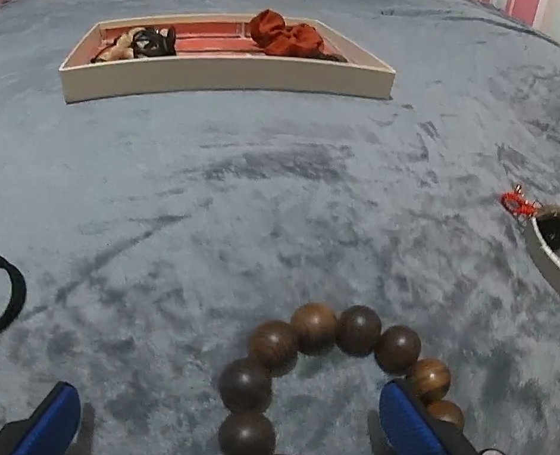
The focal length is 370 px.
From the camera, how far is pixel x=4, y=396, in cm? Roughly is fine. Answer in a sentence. Pixel x=4, y=396 sits 10 cm from the camera.
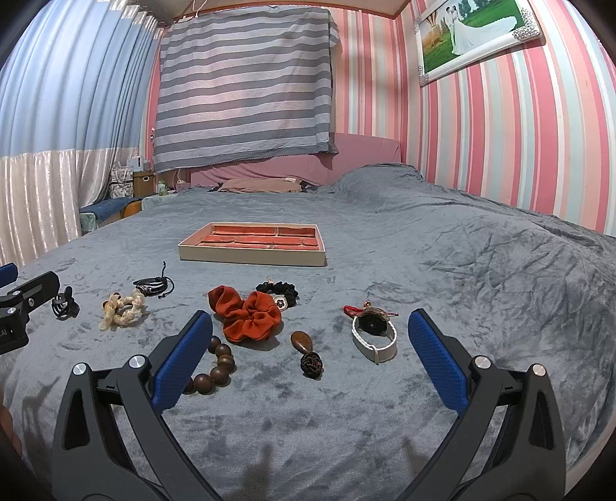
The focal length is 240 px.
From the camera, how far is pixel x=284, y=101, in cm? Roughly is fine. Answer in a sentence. Pixel x=284, y=101 sits 185 cm from the camera.
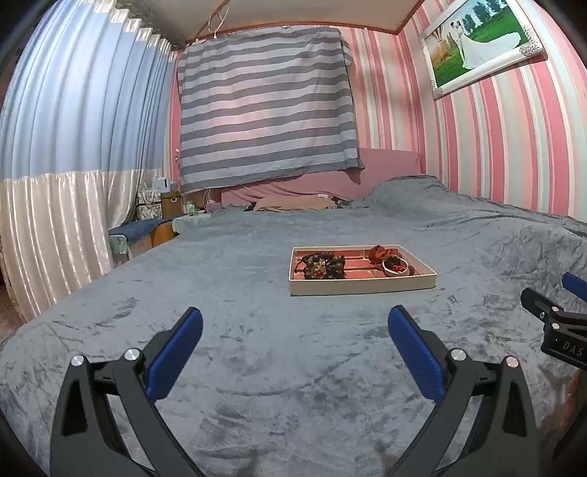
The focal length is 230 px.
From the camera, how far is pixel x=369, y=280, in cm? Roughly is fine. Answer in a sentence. Pixel x=369, y=280 sits 43 cm from the camera.
